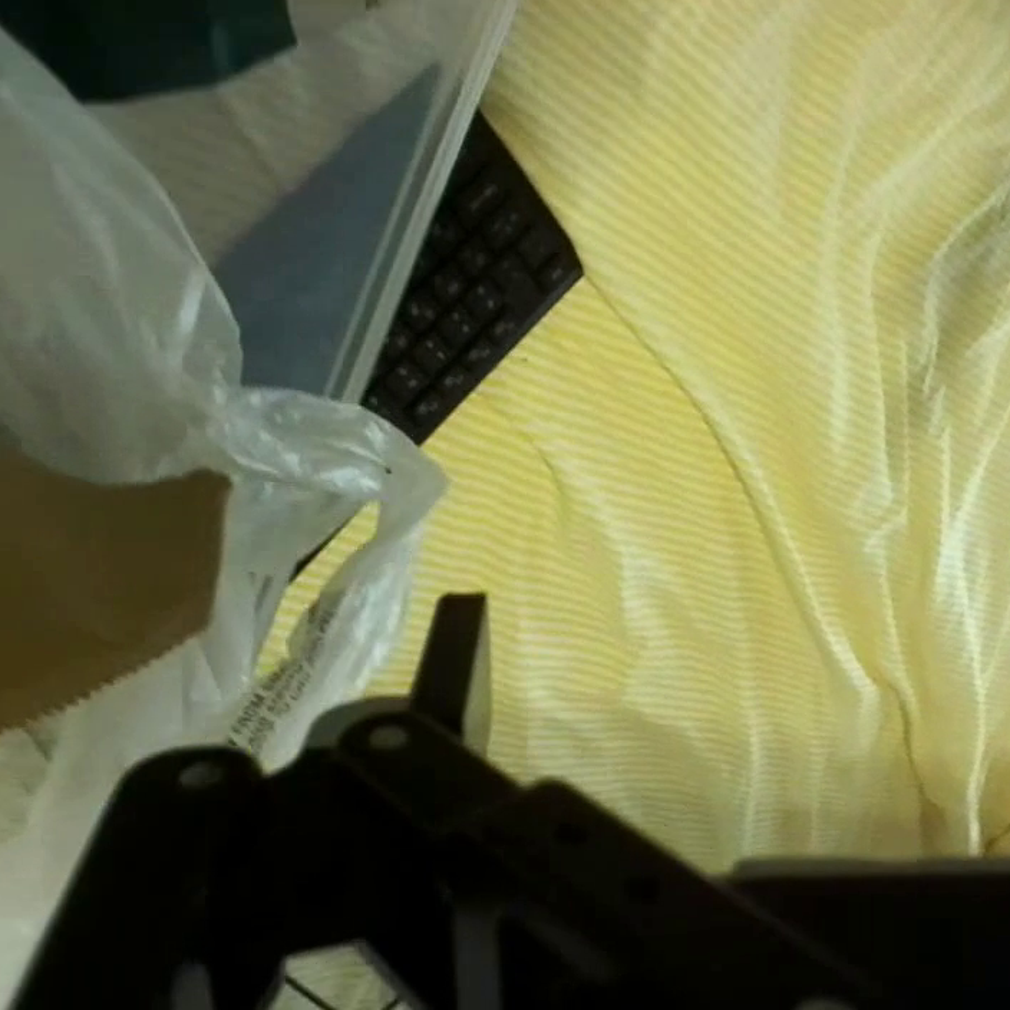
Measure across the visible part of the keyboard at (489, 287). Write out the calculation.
Actual size: about 13.0 cm
Edges: (428, 435), (531, 186)
Apparent size = sqrt((531 - 428)^2 + (435 - 186)^2) = 269 px
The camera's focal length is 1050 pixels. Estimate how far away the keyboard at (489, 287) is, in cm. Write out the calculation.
Distance from the camera = focal length * actual size / apparent size = 1050 * 13.0 / 269 = 50.7 cm
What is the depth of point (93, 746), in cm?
23.1
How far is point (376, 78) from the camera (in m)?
0.228
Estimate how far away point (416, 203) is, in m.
0.237
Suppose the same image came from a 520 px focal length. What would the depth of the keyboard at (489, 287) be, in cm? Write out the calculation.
Distance from the camera = focal length * actual size / apparent size = 520 * 13.0 / 269 = 25.1 cm
